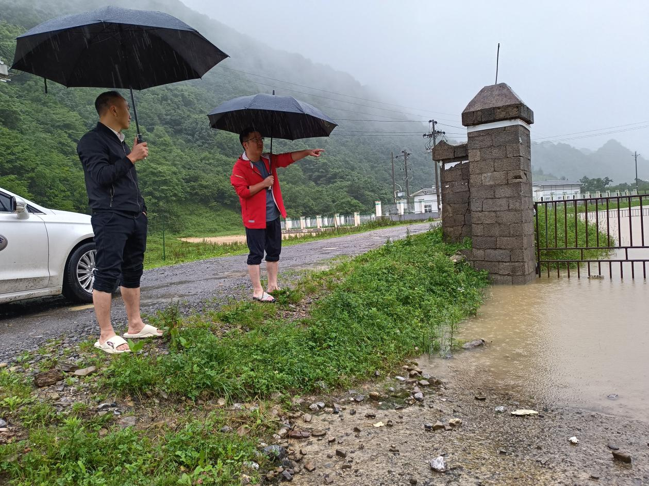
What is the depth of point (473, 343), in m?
4.707
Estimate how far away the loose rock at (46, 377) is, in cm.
324.8
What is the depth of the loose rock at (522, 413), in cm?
312.5
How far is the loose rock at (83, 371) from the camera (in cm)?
334.8
